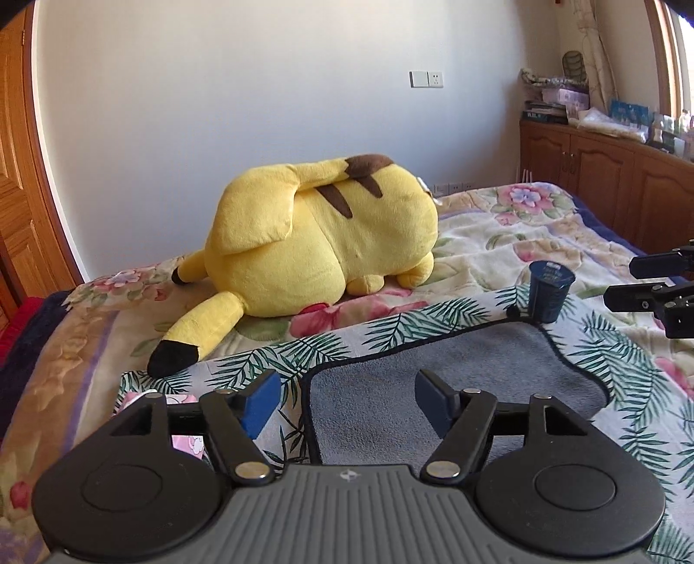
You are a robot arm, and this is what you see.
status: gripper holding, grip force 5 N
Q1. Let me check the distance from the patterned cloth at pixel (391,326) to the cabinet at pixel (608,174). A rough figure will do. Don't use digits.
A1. Fifty-one inches

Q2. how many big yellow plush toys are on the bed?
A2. There is one big yellow plush toy on the bed.

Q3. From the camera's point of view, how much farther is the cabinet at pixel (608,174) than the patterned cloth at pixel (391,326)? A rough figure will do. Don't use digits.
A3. Twenty-two inches

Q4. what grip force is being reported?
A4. The reported grip force is 5 N.

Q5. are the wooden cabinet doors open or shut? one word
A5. Shut

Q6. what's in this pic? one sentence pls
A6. A black and gray gripper faces a bed with floral and leaf-print cloths, a gray mat, a dark cup and a large yellow plush toy, with a wooden cabinet in the back corner.

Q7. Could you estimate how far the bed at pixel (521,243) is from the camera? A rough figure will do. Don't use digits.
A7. Twenty-three inches

